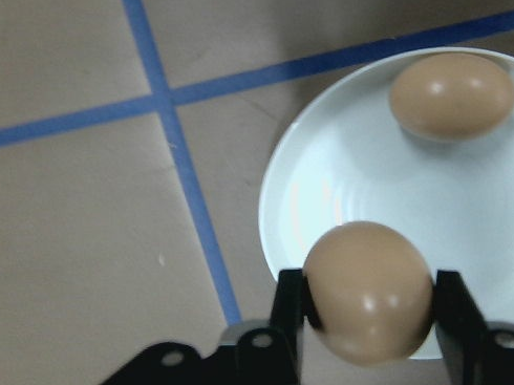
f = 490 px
Question: I'd like the distance from the camera to the white plate at (507, 205). Measure in millimetres. Answer in JSON.
Answer: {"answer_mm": 268}

Question: Can you estimate how wide the brown egg at (367, 290) actually is, in millimetres? Answer in JSON.
Answer: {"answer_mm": 37}

Question: What distance separates the brown egg at (367, 290) from the camera, in millimetres? Answer in JSON.
Answer: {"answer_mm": 139}

